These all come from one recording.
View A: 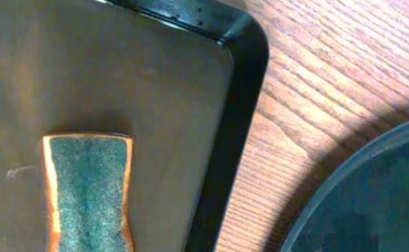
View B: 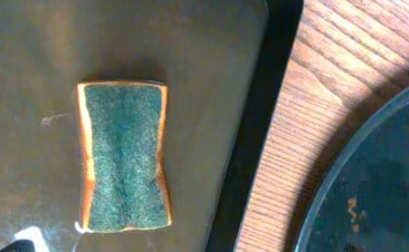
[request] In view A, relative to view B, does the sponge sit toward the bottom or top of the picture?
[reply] bottom
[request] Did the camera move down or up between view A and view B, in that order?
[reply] down
